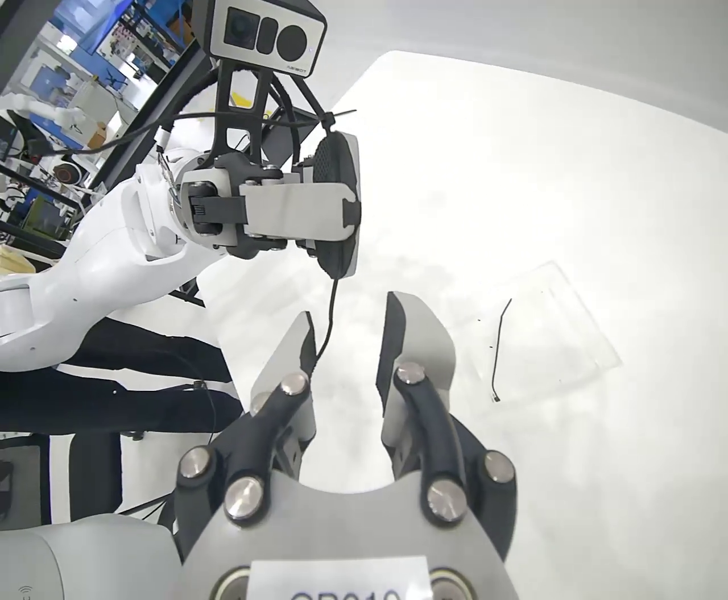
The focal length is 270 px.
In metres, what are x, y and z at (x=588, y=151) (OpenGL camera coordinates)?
(0.240, 0.156, -0.264)

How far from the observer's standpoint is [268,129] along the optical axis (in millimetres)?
1158

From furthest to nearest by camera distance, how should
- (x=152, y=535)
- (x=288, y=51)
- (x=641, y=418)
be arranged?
(x=152, y=535)
(x=641, y=418)
(x=288, y=51)

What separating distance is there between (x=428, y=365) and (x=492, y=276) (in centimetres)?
22.7

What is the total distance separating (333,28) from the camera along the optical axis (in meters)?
2.137

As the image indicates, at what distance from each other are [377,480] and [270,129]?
4.363ft

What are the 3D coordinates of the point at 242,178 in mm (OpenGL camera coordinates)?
(-54, 57, -124)

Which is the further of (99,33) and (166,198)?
(99,33)

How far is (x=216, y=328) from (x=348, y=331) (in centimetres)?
26.6

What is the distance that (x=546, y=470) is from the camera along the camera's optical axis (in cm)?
20.9

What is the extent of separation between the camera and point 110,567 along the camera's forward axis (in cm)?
28.6

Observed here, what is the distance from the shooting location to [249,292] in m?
0.462

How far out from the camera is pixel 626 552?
169 millimetres

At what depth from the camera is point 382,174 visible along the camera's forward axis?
403 mm

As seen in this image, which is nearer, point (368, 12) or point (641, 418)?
point (641, 418)

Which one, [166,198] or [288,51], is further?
[166,198]

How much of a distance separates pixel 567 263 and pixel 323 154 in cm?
25.0

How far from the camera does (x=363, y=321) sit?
33.7 cm

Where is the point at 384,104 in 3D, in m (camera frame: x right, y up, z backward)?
(0.045, 0.339, -0.453)

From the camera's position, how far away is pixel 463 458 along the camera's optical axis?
0.228 feet

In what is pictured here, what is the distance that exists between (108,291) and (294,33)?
0.284 m

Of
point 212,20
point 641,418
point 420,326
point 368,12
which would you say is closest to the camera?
point 420,326

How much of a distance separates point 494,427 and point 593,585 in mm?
122
